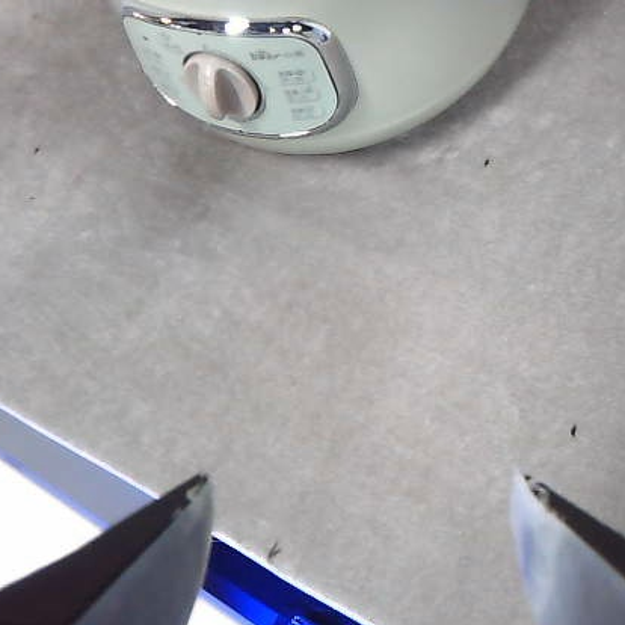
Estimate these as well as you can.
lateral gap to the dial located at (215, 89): 7.6 cm to the left
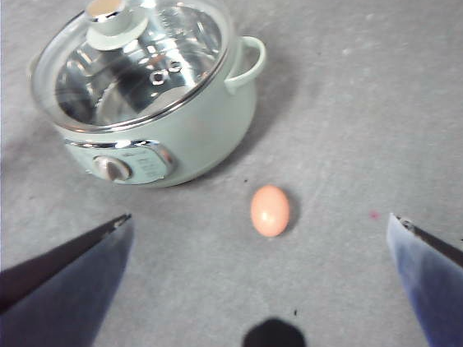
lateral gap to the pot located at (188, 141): 8.8 cm to the left
